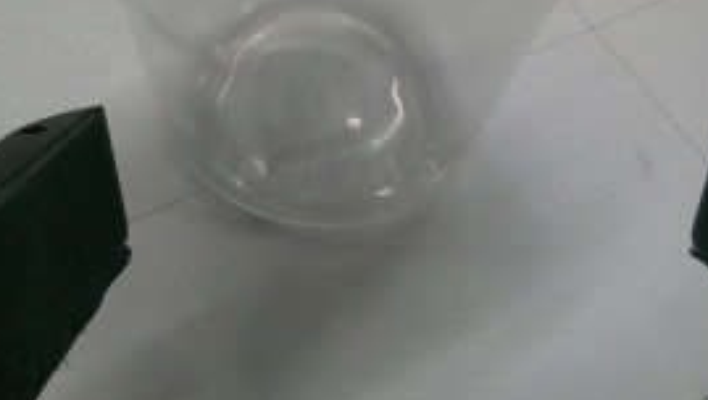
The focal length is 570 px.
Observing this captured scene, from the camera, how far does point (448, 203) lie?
15.3 centimetres

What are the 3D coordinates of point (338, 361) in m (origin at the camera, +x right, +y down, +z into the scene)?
(-0.004, 0.037, 0.133)

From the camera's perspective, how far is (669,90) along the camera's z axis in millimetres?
179

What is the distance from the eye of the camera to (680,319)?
0.482 ft

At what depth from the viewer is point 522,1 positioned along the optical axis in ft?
0.617

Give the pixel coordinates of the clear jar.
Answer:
[343,51]

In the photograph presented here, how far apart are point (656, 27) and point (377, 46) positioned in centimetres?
9.9

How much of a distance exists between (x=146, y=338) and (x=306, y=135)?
65 millimetres

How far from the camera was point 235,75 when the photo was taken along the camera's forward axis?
0.532ft

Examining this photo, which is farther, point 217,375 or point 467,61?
point 467,61

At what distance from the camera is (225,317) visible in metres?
0.134

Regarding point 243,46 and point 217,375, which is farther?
point 243,46

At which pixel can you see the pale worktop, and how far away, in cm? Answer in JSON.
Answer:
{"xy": [554, 311], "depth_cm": 14.4}

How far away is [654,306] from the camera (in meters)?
0.148

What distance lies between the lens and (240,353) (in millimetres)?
131

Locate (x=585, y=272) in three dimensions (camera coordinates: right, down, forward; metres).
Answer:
(0.061, 0.019, 0.149)

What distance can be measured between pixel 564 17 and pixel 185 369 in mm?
158

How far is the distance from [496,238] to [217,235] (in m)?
0.072

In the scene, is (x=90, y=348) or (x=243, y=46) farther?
(x=243, y=46)
